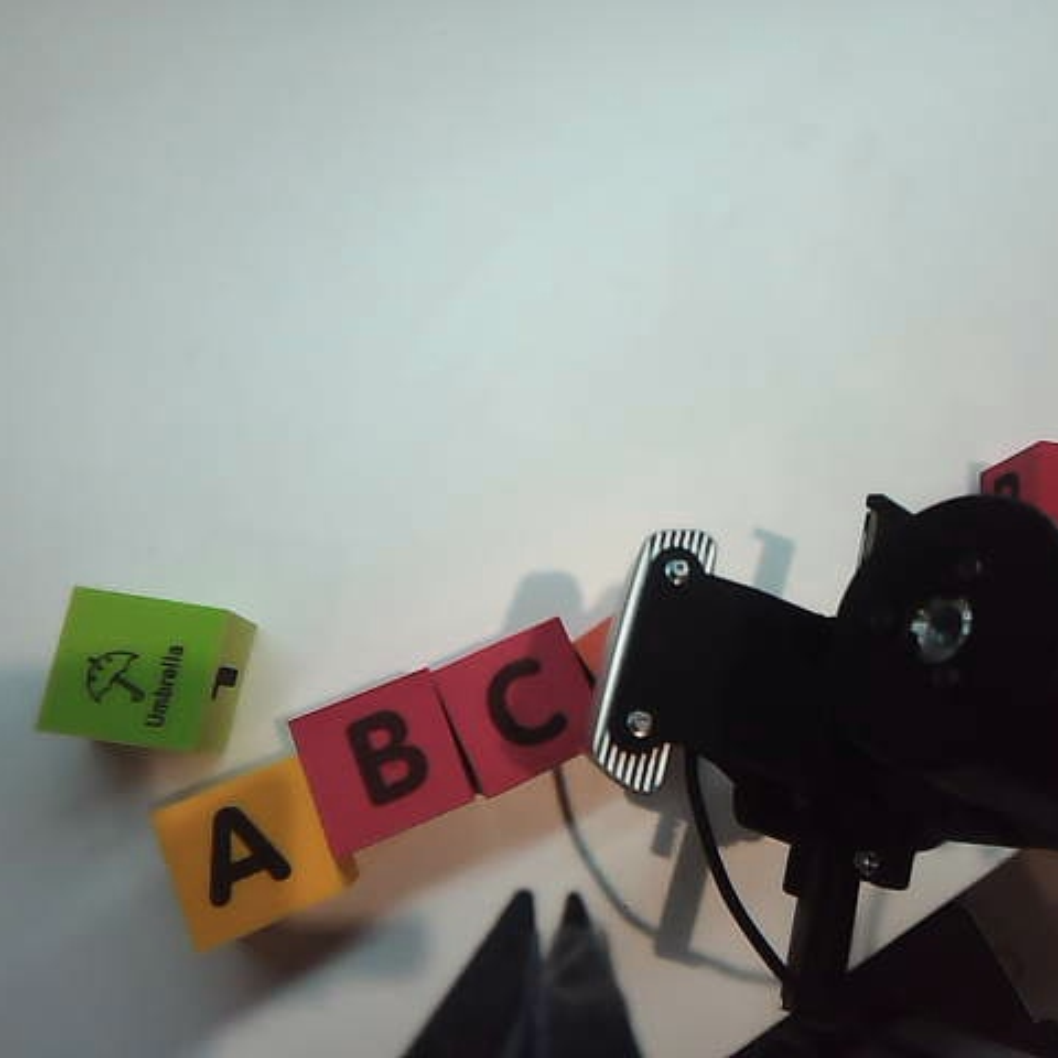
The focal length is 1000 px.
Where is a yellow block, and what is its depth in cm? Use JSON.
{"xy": [250, 858], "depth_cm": 33.9}
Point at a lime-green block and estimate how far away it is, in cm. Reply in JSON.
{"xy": [146, 671], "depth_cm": 34.6}
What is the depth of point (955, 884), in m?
0.427
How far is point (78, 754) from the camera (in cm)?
38.2
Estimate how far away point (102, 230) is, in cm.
42.5
